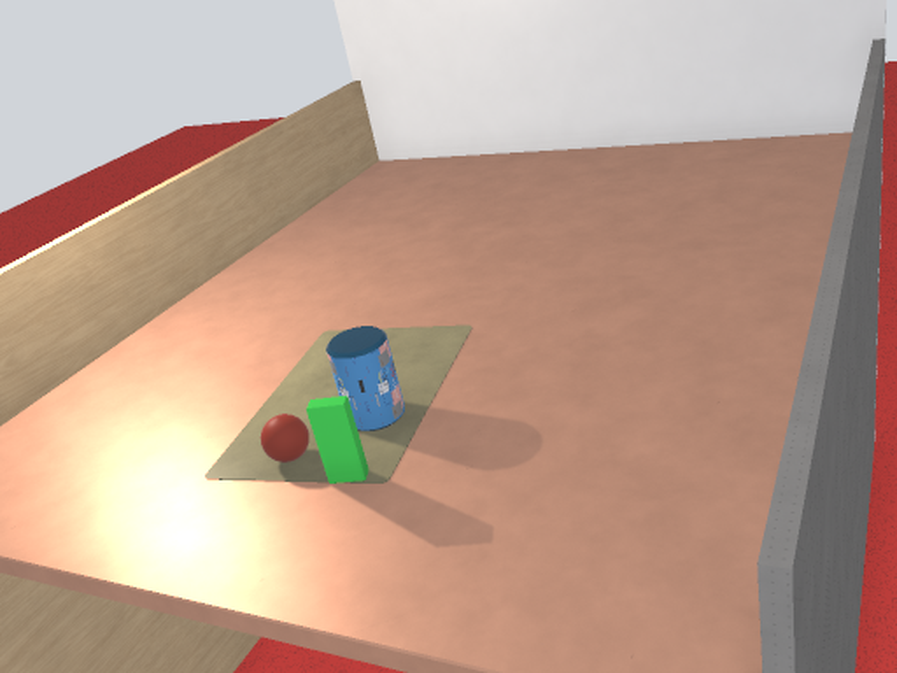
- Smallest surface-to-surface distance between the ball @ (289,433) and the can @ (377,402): 52 millimetres
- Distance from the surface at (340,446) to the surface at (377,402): 102 millimetres
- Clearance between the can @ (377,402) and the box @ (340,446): 76 millimetres
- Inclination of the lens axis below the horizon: 27 degrees
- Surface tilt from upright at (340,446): 0 degrees
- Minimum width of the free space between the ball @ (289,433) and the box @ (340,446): 46 millimetres
